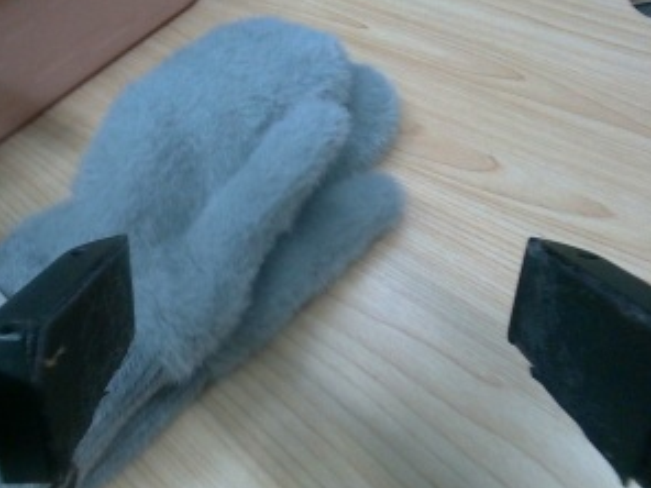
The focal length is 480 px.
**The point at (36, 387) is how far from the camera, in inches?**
Maybe 2.3 inches.

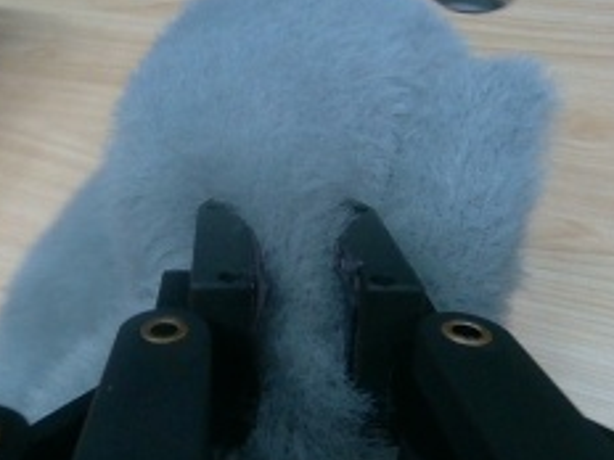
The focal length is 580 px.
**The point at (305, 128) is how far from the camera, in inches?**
Maybe 4.6 inches.

